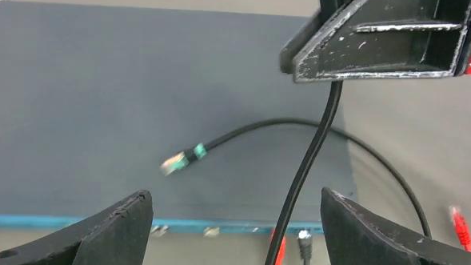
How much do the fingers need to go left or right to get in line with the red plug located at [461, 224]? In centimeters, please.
25.2 to the right
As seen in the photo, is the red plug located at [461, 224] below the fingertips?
yes
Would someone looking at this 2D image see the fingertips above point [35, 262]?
yes
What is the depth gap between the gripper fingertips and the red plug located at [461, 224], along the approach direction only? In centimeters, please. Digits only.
8.4
